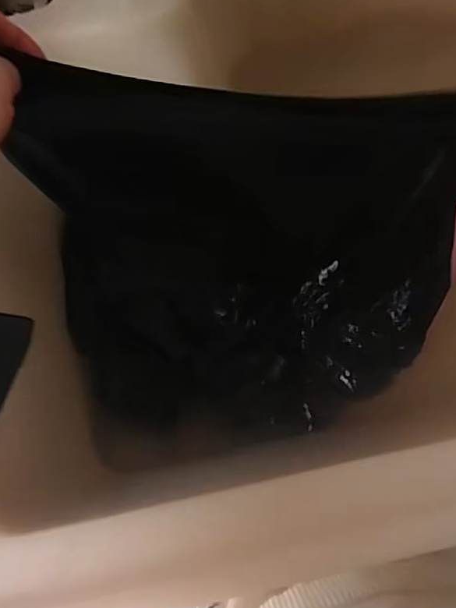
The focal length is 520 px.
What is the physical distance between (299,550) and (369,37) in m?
0.493

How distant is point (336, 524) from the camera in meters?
0.330

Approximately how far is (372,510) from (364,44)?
462 millimetres

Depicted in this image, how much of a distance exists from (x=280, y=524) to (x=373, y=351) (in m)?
0.200

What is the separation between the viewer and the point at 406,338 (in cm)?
46.4

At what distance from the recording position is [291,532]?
327 millimetres

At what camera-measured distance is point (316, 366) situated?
1.549 ft

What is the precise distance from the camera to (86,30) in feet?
1.365

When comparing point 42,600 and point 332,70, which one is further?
point 332,70

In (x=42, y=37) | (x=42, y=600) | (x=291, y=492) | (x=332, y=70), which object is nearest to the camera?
(x=42, y=600)

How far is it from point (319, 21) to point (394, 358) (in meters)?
0.349

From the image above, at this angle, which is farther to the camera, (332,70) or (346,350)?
(332,70)

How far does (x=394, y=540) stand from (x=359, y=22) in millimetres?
485

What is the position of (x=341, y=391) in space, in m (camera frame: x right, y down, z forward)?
(0.105, 0.081, 0.472)

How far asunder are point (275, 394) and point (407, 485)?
0.164m

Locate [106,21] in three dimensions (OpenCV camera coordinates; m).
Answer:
(-0.093, -0.223, 0.426)

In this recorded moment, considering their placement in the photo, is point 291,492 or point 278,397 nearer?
point 291,492

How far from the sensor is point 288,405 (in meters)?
0.469

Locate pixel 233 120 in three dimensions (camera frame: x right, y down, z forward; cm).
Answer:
(0.5, -11.6, 33.4)

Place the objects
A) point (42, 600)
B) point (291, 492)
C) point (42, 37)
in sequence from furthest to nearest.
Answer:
point (42, 37), point (291, 492), point (42, 600)

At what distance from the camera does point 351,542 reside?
1.068ft

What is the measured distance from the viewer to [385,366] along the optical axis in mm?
473

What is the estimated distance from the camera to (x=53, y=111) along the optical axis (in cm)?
29.0
